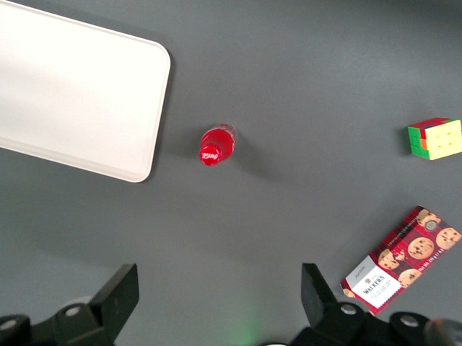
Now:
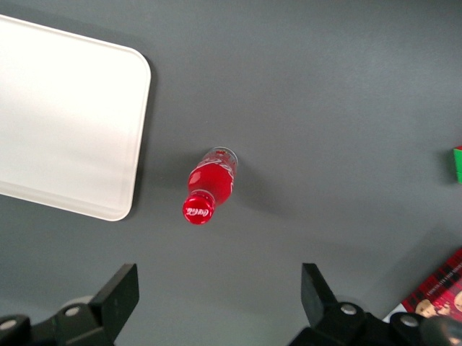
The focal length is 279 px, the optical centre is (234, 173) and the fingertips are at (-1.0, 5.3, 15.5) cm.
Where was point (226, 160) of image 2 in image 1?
[228, 129]
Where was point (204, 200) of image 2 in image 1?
[215, 148]
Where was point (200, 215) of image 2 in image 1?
[211, 158]
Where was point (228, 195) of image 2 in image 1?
[230, 153]
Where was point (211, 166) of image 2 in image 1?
[218, 130]
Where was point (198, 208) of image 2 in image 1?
[210, 153]
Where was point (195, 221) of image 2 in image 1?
[207, 163]
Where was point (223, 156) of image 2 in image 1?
[226, 127]
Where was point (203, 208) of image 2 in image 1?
[214, 153]
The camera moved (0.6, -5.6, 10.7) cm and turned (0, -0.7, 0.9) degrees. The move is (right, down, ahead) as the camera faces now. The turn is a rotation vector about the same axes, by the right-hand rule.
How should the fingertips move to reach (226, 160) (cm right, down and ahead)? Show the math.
In image 1: (228, 129)
Lens distortion: small
Corrected for the turn = (228, 129) rotated by (0, 0.7, -0.9) degrees = (231, 129)
Disparity in y = 129 - 160 = -31 px
Pixels from centre = 129 - 173 = -44 px
Depth = (focal length * move down - pixels from centre * move ahead) / disparity = (279 * (-5.6) - (-44) * 10.7) / (-31) = (-1562.4 - (-470.8)) / (-31) = -1091.6 / (-31) = 35.2 cm
Right of the camera = (x - centre x) * depth / focal length = (226 - 234) * 35.2 / 279 = -1.0 cm
Down from the camera = (y - centre y) * depth / focal length = (160 - 173) * 35.2 / 279 = -1.6 cm
From the fingertips = (right, down, depth) - fingertips = (-1.0, -1.6, 35.2) - (-1.0, 5.3, 15.5) = (0.0, -6.9, 19.7) cm
Would closing now pinch that exact spot? no
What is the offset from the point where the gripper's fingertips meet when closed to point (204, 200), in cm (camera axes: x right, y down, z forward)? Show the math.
In image 1: (215, 148)
Lens distortion: small
Corrected for the turn = (215, 148) rotated by (0, 0.7, -0.9) degrees = (218, 148)
Disparity in y = 148 - 200 = -52 px
Pixels from centre = 148 - 173 = -25 px
Depth = (focal length * move down - pixels from centre * move ahead) / disparity = (279 * (-5.6) - (-25) * 10.7) / (-52) = (-1562.4 - (-267.5)) / (-52) = -1294.9 / (-52) = 24.9 cm
Right of the camera = (x - centre x) * depth / focal length = (204 - 234) * 24.9 / 279 = -2.7 cm
Down from the camera = (y - centre y) * depth / focal length = (200 - 173) * 24.9 / 279 = 2.4 cm
From the fingertips = (right, down, depth) - fingertips = (-2.7, 2.4, 24.9) - (-1.0, 5.3, 15.5) = (-1.7, -2.9, 9.4) cm
Would closing now pinch that exact spot? no
